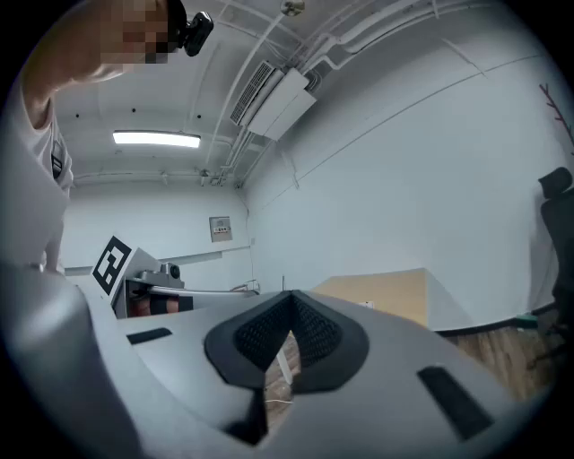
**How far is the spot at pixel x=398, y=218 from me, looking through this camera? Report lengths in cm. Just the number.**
95

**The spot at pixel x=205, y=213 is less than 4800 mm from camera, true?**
Yep.

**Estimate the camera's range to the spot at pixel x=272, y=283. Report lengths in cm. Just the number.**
243

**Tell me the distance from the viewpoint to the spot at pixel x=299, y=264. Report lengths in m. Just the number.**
1.87

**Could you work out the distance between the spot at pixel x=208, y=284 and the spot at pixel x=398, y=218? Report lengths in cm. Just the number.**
299

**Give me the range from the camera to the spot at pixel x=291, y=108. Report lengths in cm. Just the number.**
129

